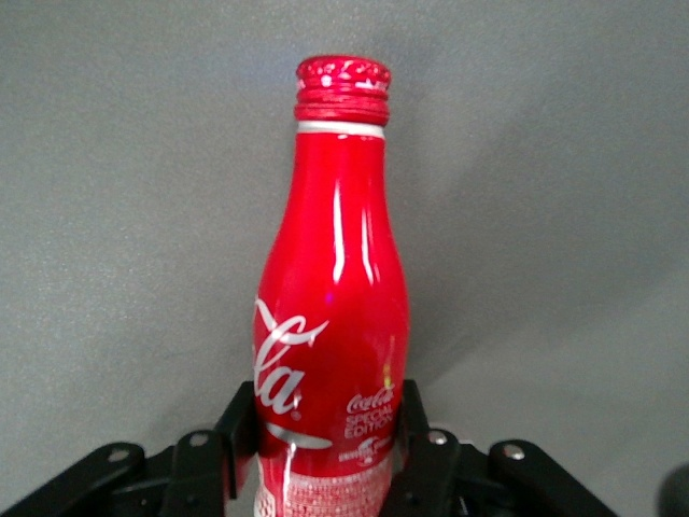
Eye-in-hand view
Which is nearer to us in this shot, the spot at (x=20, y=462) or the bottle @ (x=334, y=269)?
bottle @ (x=334, y=269)
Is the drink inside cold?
I can't tell the drink's temperature from a photo.
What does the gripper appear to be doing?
It seems to be gripping a bottle, or closing in to grip it, between its two black fingers.
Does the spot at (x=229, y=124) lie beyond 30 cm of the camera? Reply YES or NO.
NO
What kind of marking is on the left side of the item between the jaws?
Large white flowing script lettering
